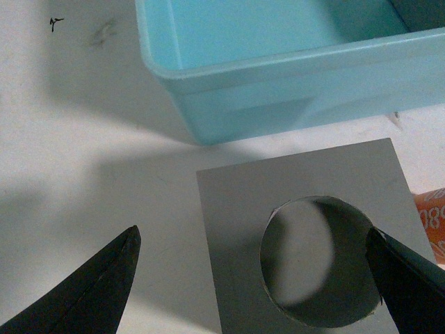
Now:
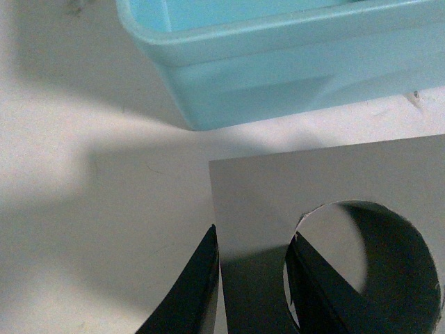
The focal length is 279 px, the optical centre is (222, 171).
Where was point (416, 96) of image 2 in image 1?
[397, 116]
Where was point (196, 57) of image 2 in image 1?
[199, 87]
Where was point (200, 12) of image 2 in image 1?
[206, 42]
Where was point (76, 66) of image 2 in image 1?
[97, 89]
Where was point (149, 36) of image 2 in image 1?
[164, 73]
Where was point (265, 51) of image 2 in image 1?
[254, 83]
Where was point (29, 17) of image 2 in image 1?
[59, 48]
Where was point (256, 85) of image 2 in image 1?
[249, 107]
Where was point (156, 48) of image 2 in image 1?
[169, 81]
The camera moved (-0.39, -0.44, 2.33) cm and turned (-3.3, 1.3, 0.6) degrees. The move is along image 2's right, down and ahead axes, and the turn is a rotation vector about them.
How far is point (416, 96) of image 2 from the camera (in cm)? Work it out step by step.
Match in image 1: (397, 116)
Lens distortion: small
Corrected for the turn = (397, 116) rotated by (3.3, -1.3, -0.6) degrees = (390, 98)
Disparity in x = 390 - 416 = -26 px
Pixels from centre = 390 - 222 = 168 px
Depth = (focal length * move right - pixels from centre * move ahead) / disparity = (279 * (-0.39) - 168 * 2.33) / (-26) = (-108.81 - 391.44) / (-26) = -500.25 / (-26) = 19.2 cm
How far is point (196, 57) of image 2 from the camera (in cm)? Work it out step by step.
Match in image 1: (199, 87)
Lens distortion: small
Corrected for the turn = (199, 87) rotated by (3.3, -1.3, -0.6) degrees = (191, 69)
Disparity in y = 69 - 57 = 12 px
Pixels from centre = 69 - 171 = -102 px
Depth = (focal length * move down - pixels from centre * move ahead) / disparity = (279 * (-0.44) - (-102) * 2.33) / 12 = (-122.76 - (-237.66)) / 12 = 114.9 / 12 = 9.6 cm
